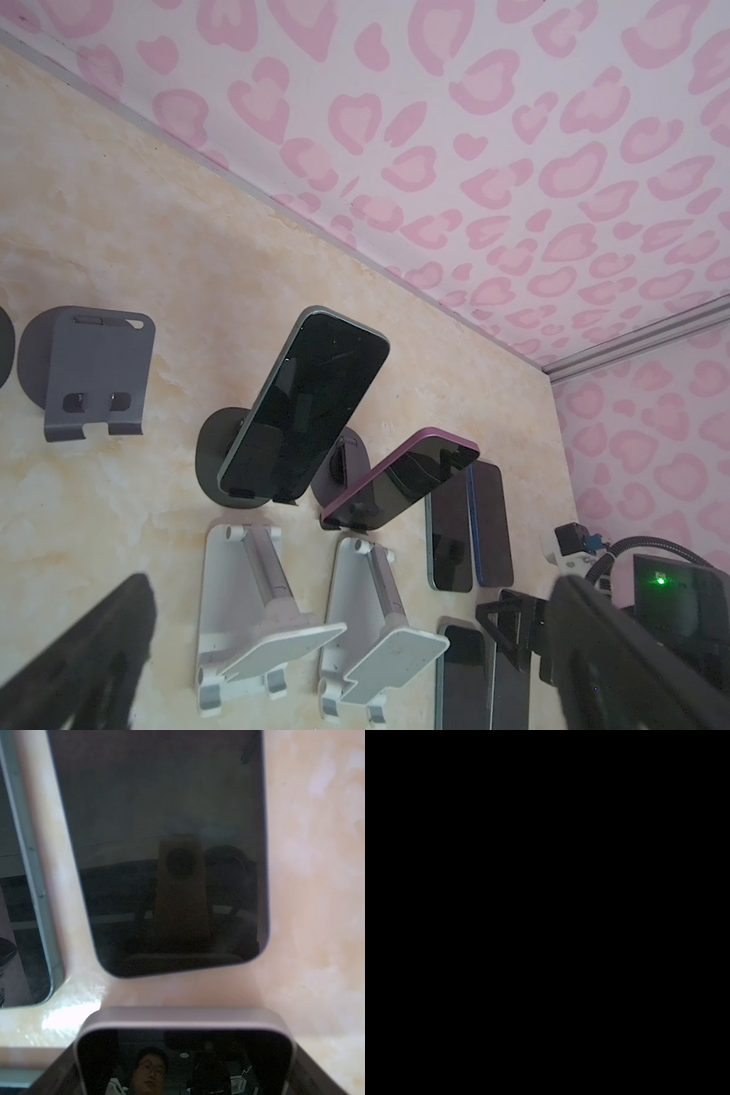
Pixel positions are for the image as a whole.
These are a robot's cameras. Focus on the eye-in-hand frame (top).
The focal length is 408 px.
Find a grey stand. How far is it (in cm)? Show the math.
Position in the image: (90, 372)
Edges: (75, 439), (90, 308)
Size in pixels = √((90 − 75)² + (439 − 308)²) = 132 px
Actual size ≈ 8.4 cm
Distance from the camera = focal length × actual size ÷ size in pixels = 408 × 8.4 ÷ 132 = 26.0 cm
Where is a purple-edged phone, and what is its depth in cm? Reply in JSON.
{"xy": [403, 485], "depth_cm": 35.5}
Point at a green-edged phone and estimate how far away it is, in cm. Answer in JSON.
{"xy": [303, 408], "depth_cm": 28.1}
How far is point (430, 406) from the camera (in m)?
0.556
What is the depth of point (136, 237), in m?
0.369
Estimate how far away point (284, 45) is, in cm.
38.0
